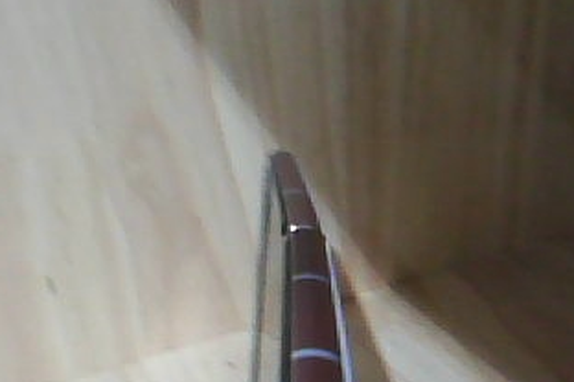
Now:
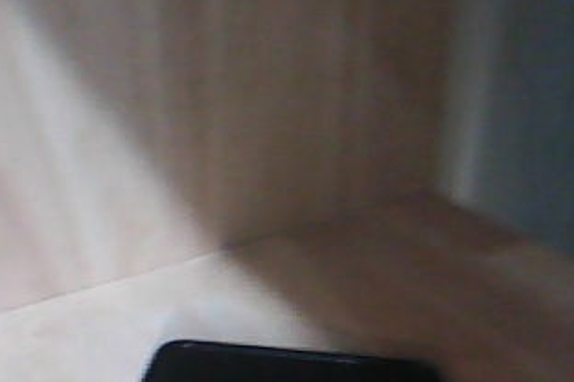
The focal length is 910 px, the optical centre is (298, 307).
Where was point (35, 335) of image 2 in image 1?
[223, 366]
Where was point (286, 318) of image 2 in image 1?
[460, 353]
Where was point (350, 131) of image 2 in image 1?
[519, 169]
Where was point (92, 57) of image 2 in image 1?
[283, 110]
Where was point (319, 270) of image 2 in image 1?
[487, 306]
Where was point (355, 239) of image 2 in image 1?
[522, 274]
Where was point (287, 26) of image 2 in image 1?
[461, 72]
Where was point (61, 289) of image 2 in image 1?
[247, 324]
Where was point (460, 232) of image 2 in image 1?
out of view
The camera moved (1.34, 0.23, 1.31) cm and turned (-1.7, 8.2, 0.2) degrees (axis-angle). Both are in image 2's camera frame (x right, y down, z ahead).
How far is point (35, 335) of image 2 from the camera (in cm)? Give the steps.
Match in image 1: (223, 366)
Lens distortion: small
Without the rotation = (223, 366) rotated by (1.7, -8.2, -0.2) degrees = (90, 340)
Shift in x = 90 - 35 = 55 px
Pixels from centre = 90 - 298 = -208 px
Depth = (focal length * move right - pixels from centre * move ahead) / shift = (910 * 1.34 - (-208) * 1.31) / 55 = (1219.4 - (-272.48)) / 55 = 1491.88 / 55 = 27.1 cm
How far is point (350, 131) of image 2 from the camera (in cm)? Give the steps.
Match in image 1: (519, 169)
Lens distortion: small
Without the rotation = (519, 169) rotated by (1.7, -8.2, -0.2) degrees = (385, 144)
Shift in x = 385 - 350 = 35 px
Pixels from centre = 385 - 298 = 87 px
Depth = (focal length * move right - pixels from centre * move ahead) / shift = (910 * 1.34 - 87 * 1.31) / 35 = (1219.4 - 113.97) / 35 = 1105.43 / 35 = 31.6 cm
